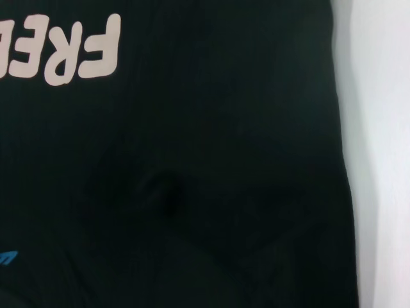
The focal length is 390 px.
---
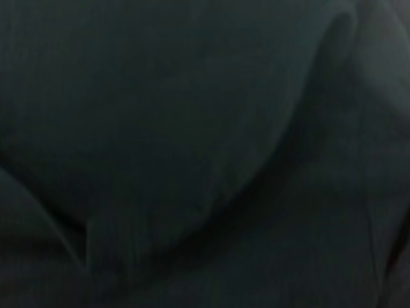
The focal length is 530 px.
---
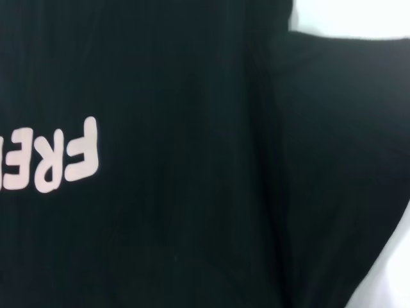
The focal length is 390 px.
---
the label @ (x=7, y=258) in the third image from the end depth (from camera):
0.284 m.
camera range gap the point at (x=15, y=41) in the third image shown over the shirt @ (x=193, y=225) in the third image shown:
0.138 m.
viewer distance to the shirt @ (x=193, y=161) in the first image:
0.237 m.
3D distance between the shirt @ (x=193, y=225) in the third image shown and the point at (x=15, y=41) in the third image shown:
0.271 m.
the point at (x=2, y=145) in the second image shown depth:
0.315 m.
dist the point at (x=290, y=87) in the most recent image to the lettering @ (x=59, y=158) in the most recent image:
0.192 m.
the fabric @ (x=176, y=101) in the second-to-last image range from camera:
0.286 m.
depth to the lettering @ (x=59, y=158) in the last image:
0.313 m.
